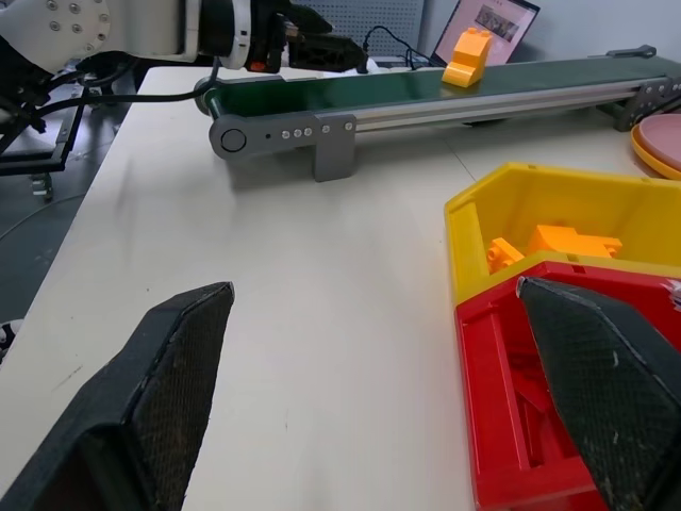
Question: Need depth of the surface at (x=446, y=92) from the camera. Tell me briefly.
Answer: Seen from the camera, the surface at (x=446, y=92) lies at a depth of 45.5 cm.

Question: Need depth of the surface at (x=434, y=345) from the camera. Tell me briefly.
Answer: Seen from the camera, the surface at (x=434, y=345) lies at a depth of 28.3 cm.

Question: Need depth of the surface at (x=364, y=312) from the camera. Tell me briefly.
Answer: Seen from the camera, the surface at (x=364, y=312) lies at a depth of 30.3 cm.

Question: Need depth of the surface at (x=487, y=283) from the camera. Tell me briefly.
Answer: Seen from the camera, the surface at (x=487, y=283) lies at a depth of 26.2 cm.

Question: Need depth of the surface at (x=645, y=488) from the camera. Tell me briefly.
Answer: Seen from the camera, the surface at (x=645, y=488) lies at a depth of 6.3 cm.

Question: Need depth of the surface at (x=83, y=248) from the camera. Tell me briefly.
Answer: Seen from the camera, the surface at (x=83, y=248) lies at a depth of 33.8 cm.

